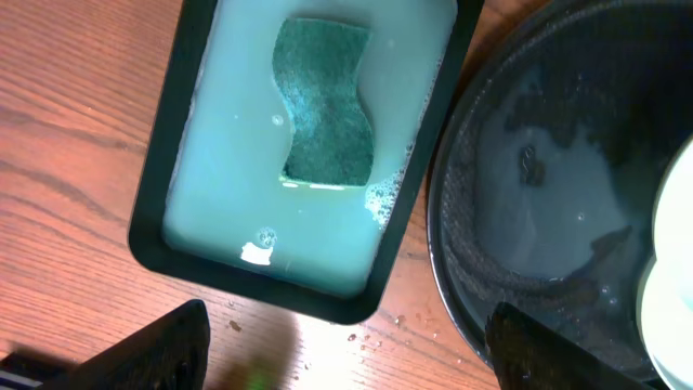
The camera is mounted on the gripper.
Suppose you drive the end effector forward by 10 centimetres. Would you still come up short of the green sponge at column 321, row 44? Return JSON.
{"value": true}
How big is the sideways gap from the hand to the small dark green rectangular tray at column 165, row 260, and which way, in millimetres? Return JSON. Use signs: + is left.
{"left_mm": 139}
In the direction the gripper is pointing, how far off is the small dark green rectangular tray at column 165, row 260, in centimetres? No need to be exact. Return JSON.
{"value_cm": 14}
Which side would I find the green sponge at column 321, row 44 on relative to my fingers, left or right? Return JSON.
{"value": "left"}
